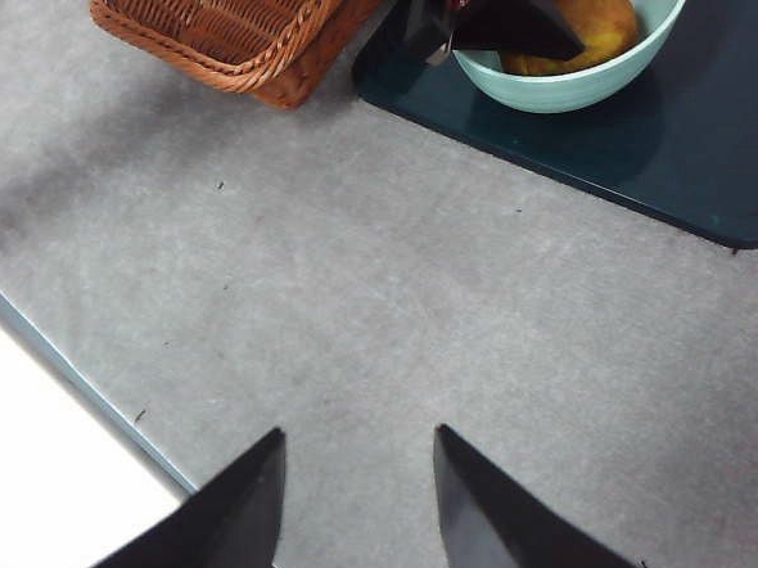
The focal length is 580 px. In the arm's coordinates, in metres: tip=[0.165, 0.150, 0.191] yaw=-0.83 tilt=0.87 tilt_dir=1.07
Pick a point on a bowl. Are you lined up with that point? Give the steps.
Bowl: pixel (580, 89)
Where the gripper would land, going straight down: (486, 521)
Offset right in the picture ≈ 0.069 m
Offset up in the picture ≈ 0.192 m
Picture right, in the arm's axes = (cos(yaw), sin(yaw)) = (cos(-0.83), sin(-0.83)) = (0.675, -0.738)
Picture up, in the arm's axes = (-sin(yaw), cos(yaw)) = (0.738, 0.675)
Move = offset right · picture right + offset up · picture up = 0.069 · (0.675, -0.738) + 0.192 · (0.738, 0.675) = (0.188, 0.079) m
New position = tip + move = (0.165, 0.150) + (0.188, 0.079) = (0.353, 0.229) m
Distance to move = √(0.188² + 0.079²) = 0.204 m
Lined up (within 0.02 m)? 0.204 ≥ 0.02, so no
